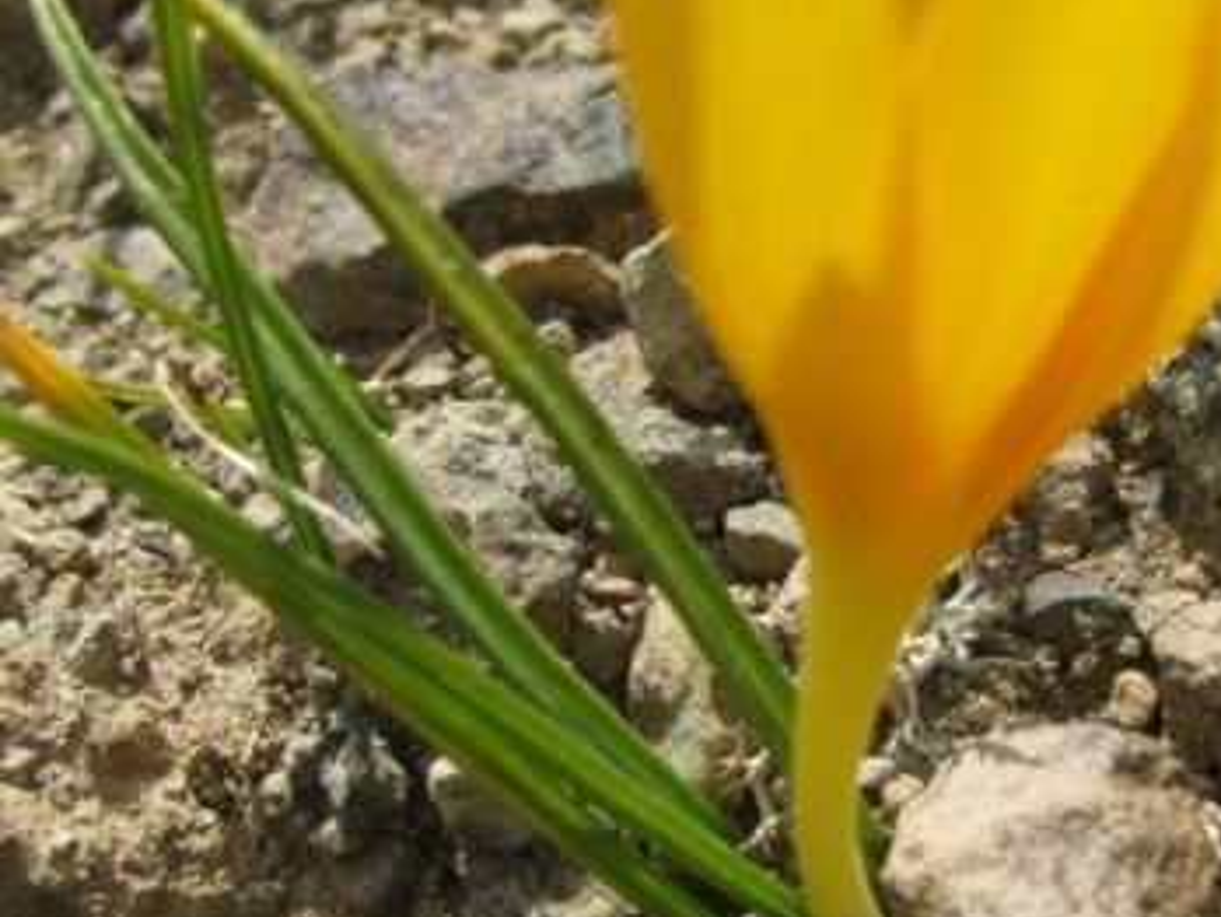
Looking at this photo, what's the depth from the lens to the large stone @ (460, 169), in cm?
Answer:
about 19.1 centimetres
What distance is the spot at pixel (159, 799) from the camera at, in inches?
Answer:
about 6.5 inches
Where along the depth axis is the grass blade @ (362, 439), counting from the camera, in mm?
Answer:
about 150 millimetres
